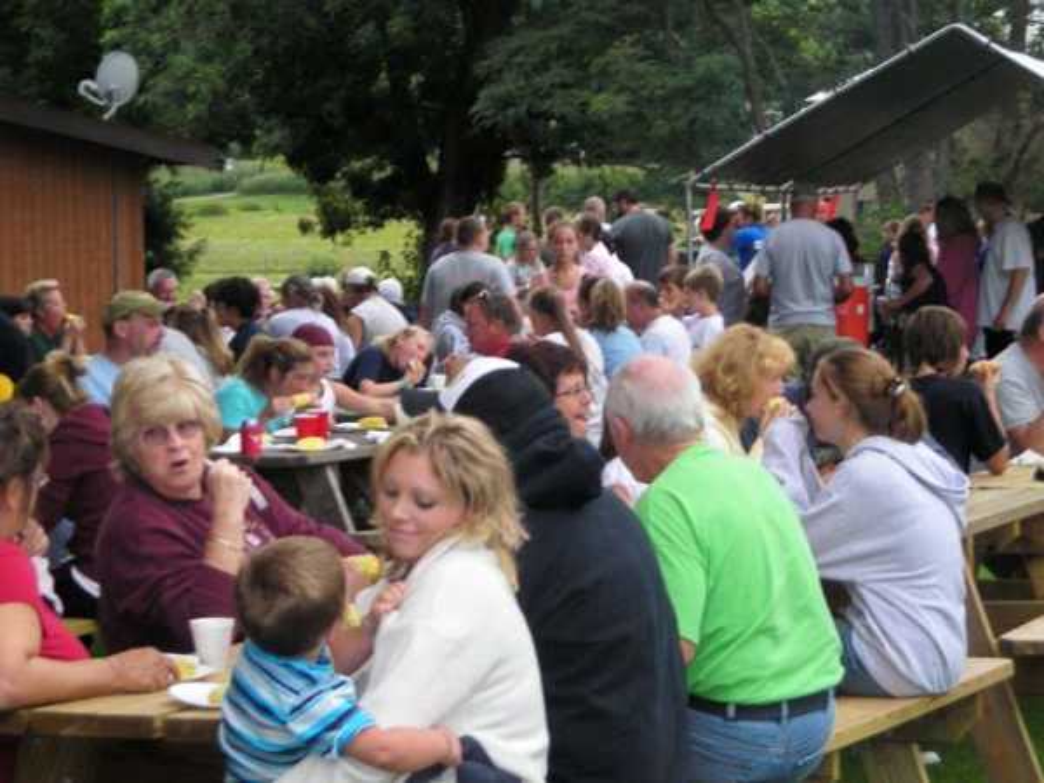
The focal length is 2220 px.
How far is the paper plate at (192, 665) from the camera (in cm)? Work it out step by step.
Opposite edges: (165, 653), (214, 671)
True span ≈ 12.0 cm
Span in pixels = √((214 − 165)² + (671 − 653)²) = 52 px
Distance from the camera = focal length × true span / span in pixels = 2220 × 12.0 / 52 = 512.3 cm
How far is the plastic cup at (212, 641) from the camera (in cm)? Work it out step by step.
Opposite edges: (214, 617), (214, 672)
True span ≈ 12.5 cm
Span in pixels = 672 − 617 = 55 px
Distance from the camera = focal length × true span / span in pixels = 2220 × 12.5 / 55 = 504.5 cm
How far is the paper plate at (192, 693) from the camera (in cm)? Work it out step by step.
Opposite edges: (167, 691), (223, 696)
True span ≈ 12.2 cm
Span in pixels = √((223 − 167)² + (696 − 691)²) = 56 px
Distance from the camera = focal length × true span / span in pixels = 2220 × 12.2 / 56 = 483.6 cm
